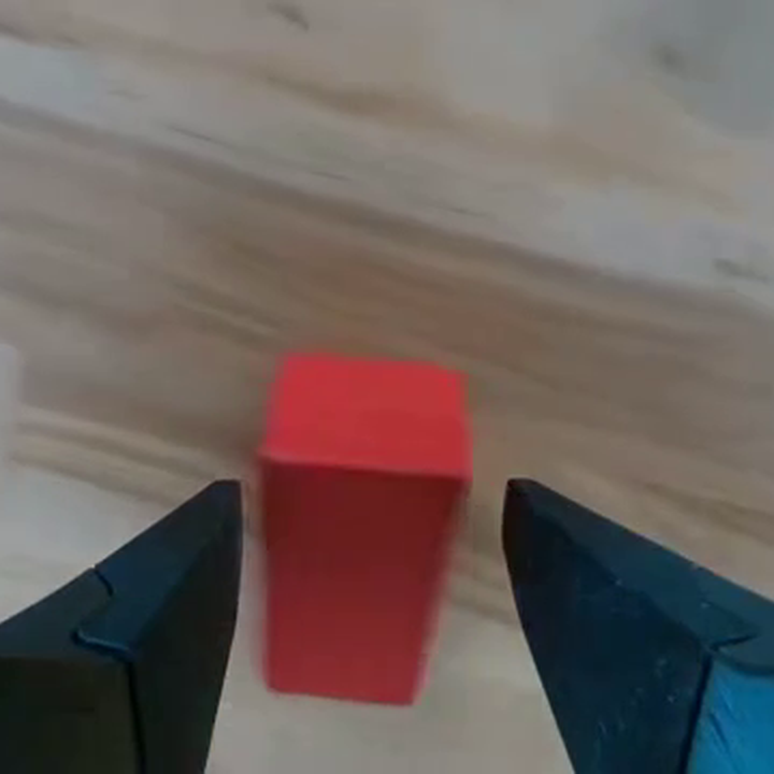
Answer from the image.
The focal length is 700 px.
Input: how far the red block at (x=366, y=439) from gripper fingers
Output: ~1.3 centimetres
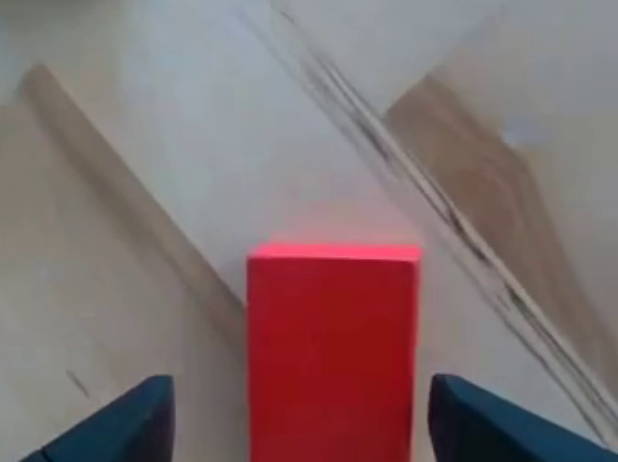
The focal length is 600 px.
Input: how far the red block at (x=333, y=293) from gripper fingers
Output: ~2.1 centimetres
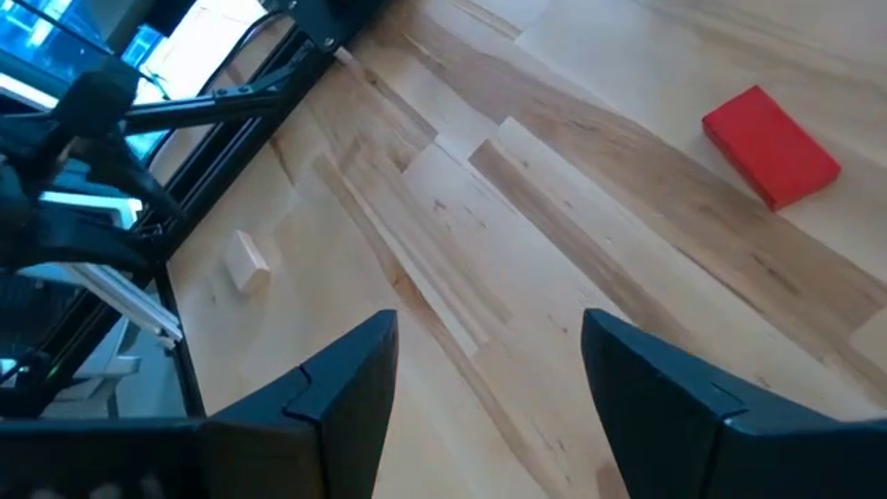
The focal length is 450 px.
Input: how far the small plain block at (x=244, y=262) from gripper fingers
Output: ~36.5 centimetres
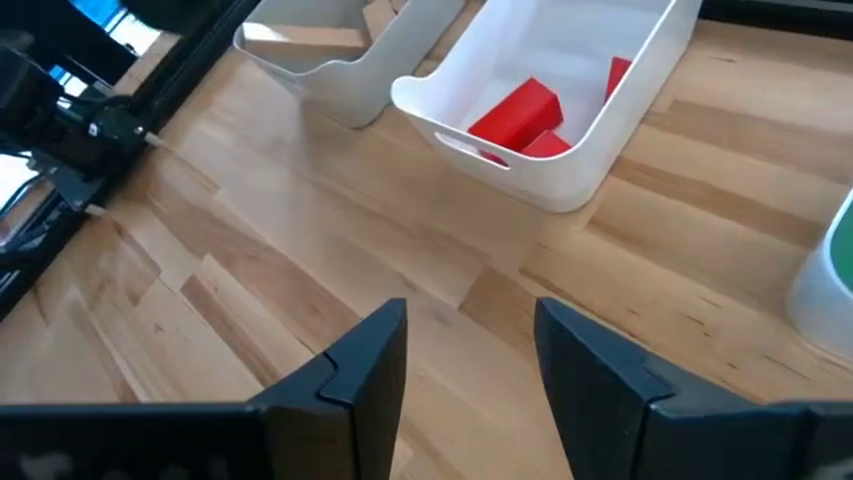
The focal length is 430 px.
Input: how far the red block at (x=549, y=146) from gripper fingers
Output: ~20.5 centimetres
